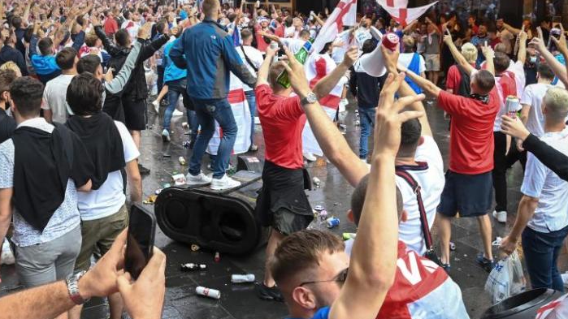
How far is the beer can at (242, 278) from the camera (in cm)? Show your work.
Endpoints: (230, 278), (255, 278)
Physical size ≈ 21.7 cm
Apparent size = 255 - 230 = 25 px
Focal length ≈ 570 px
Depth = focal length * physical size / apparent size = 570 * 21.7 / 25 = 494.8 cm
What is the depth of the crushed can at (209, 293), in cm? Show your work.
Endpoints: (195, 289), (220, 295)
Physical size ≈ 21.9 cm
Apparent size = sqrt((220 - 195)^2 + (295 - 289)^2) = 26 px
Depth = focal length * physical size / apparent size = 570 * 21.9 / 26 = 480.1 cm
